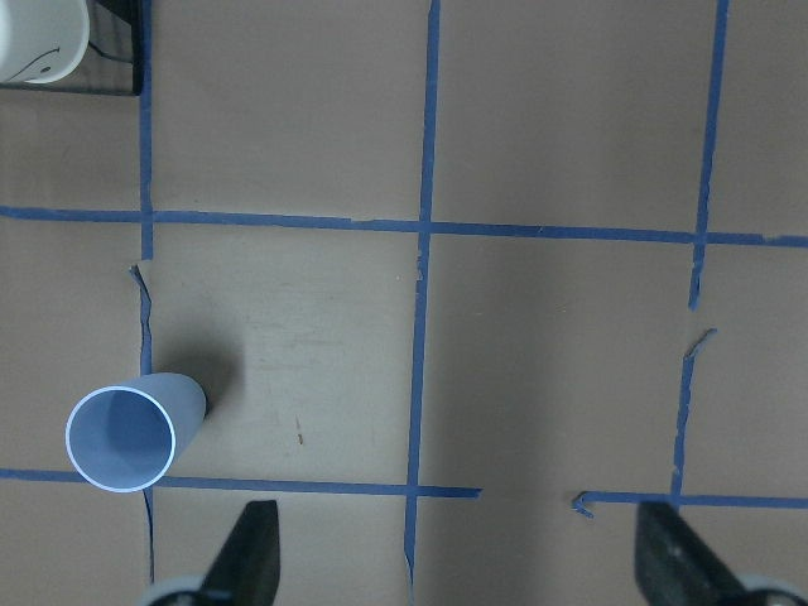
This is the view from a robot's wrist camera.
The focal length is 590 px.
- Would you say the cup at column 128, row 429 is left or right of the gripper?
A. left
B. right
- A. left
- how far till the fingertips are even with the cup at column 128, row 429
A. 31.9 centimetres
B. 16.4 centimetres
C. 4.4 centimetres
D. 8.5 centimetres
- A. 31.9 centimetres
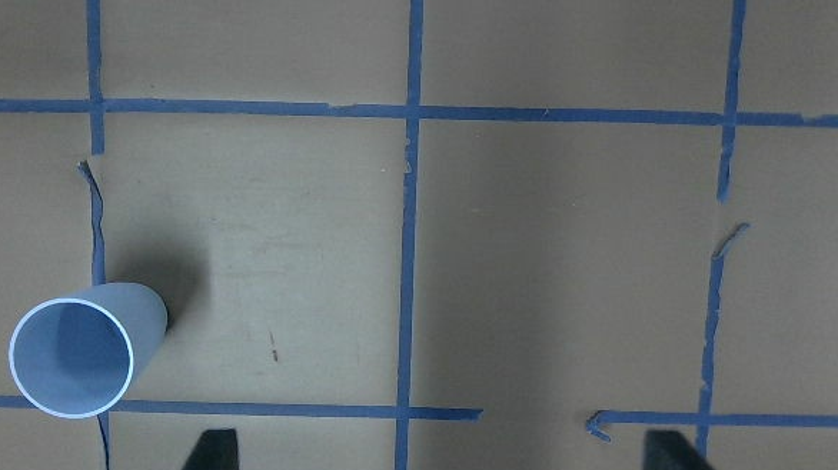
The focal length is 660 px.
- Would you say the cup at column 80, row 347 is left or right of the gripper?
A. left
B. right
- A. left
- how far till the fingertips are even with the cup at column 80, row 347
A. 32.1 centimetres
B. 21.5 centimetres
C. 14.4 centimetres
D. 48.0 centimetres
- A. 32.1 centimetres
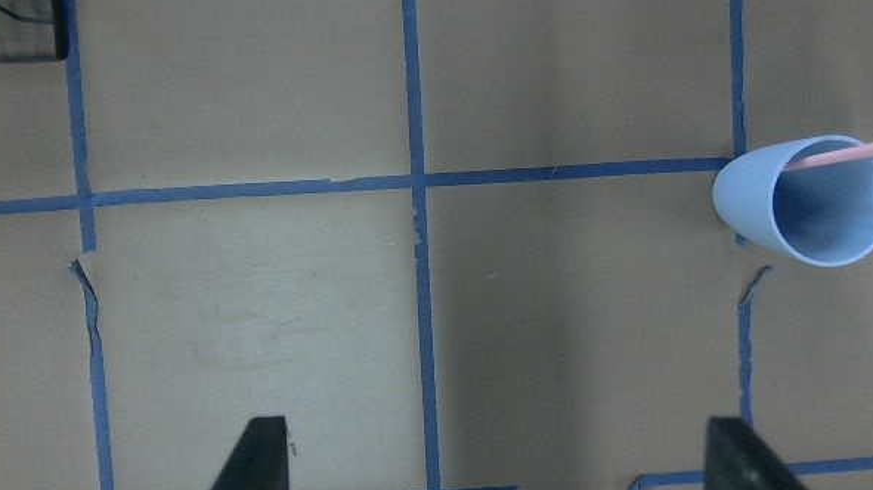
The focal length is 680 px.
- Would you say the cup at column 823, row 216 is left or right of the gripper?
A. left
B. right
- B. right
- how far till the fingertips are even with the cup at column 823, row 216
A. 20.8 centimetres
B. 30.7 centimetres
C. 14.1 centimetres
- B. 30.7 centimetres
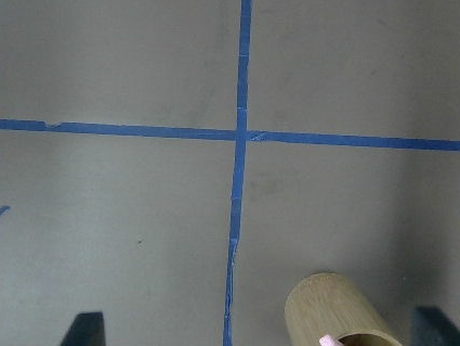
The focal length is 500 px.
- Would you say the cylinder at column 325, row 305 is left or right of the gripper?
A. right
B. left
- A. right
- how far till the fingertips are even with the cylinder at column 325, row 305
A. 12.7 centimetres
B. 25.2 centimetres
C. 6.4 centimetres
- B. 25.2 centimetres
